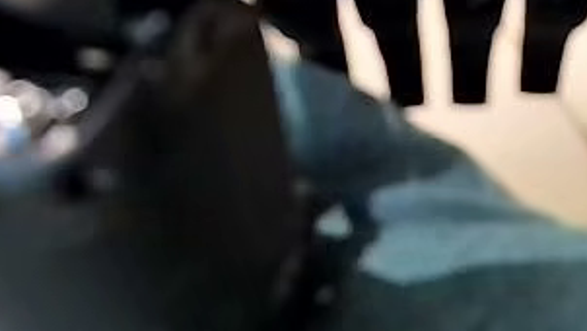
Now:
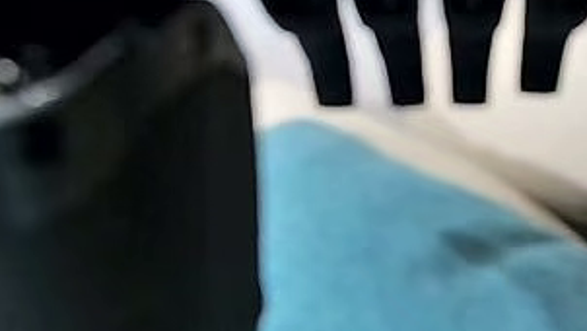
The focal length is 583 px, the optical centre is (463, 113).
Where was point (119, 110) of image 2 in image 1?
on the gripper
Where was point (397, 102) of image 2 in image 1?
on the gripper
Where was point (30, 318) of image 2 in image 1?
on the gripper
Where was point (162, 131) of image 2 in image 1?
on the gripper
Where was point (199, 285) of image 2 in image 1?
on the gripper
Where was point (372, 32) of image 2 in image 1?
on the gripper
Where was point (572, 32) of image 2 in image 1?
on the gripper
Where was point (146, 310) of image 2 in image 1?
on the gripper
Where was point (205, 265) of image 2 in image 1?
on the gripper
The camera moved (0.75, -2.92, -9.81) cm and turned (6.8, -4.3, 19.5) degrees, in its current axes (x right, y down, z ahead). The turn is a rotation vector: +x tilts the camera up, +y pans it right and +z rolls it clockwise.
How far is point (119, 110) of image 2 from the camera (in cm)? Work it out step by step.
In image 1: it moves with the camera, so can't triangulate
Depth: about 6.4 cm
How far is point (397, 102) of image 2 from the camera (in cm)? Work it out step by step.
In image 1: it moves with the camera, so can't triangulate
Depth: about 13.3 cm
